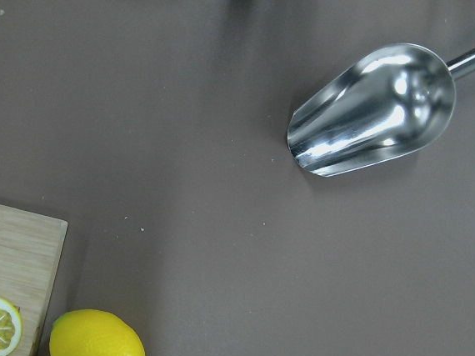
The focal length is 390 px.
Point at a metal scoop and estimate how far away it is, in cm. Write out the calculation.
Pixel: (389, 104)
Endpoints: (372, 52), (406, 153)
Size in the image = sqrt((406 - 372)^2 + (153 - 52)^2) = 107 px
True size: about 9.7 cm
Distance from the camera = focal length * true size / size in the image = 390 * 9.7 / 107 = 35.4 cm
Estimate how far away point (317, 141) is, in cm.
36.3
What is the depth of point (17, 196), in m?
0.370
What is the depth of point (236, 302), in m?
0.377
